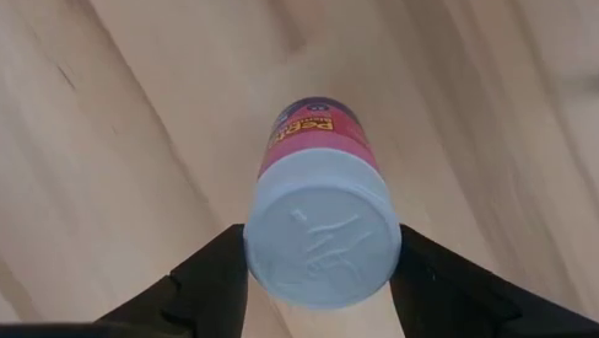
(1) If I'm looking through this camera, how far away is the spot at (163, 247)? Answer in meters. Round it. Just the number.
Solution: 0.21
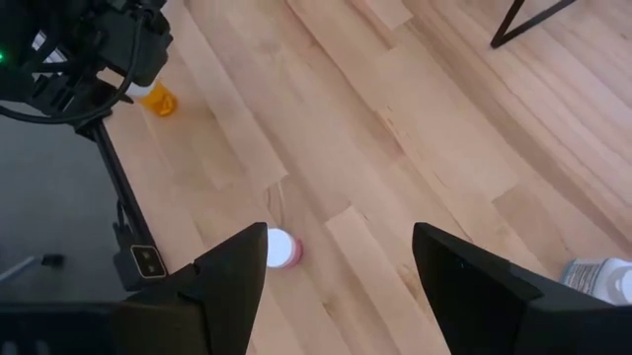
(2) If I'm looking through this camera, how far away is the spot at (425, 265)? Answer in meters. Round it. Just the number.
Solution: 0.10
